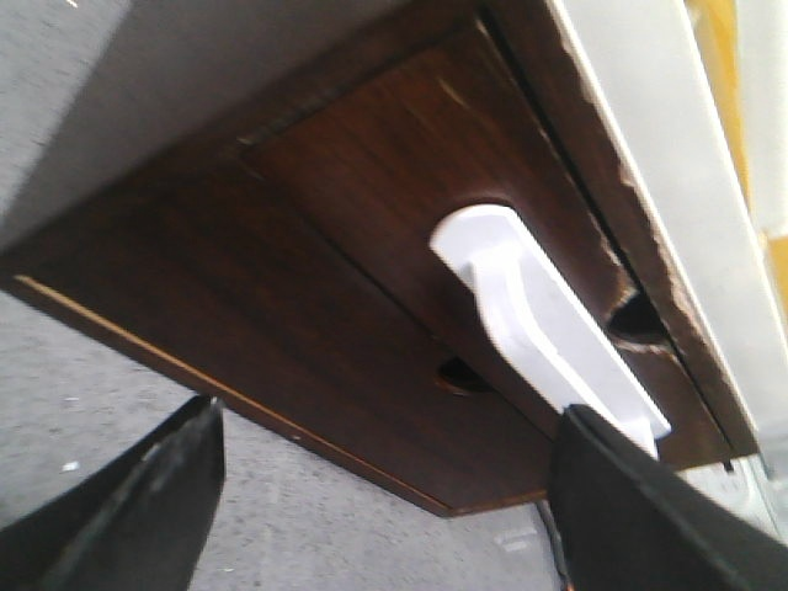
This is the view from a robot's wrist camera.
Q1. I need to center on the wooden box seen at (248,297). Shift left or right?
A1. left

Q2. is it lined up with the drawer seen at (406,209) within 0.05 m or not
A2. yes

Q3. How far forward until the jaws are level with the drawer seen at (406,209)?
A3. 0.093 m

Q4. Is the wooden box seen at (248,297) beyond where the jaws end up after a 0.08 m advance along their pointing direction?
A4. yes

